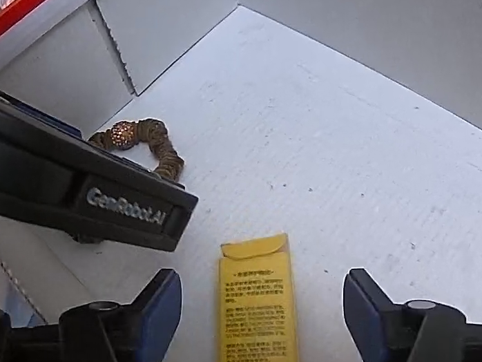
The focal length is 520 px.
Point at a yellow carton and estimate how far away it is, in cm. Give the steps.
Position in the image: (260, 333)
Edge pixels: (217, 332), (296, 327)
Size in pixels = √((296 − 217)² + (332 − 327)²) = 79 px
Actual size ≈ 3.2 cm
Distance from the camera = focal length × actual size / size in pixels = 520 × 3.2 / 79 = 21.1 cm
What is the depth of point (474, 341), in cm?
8.6
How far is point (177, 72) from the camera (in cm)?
32.5
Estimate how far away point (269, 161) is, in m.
0.282
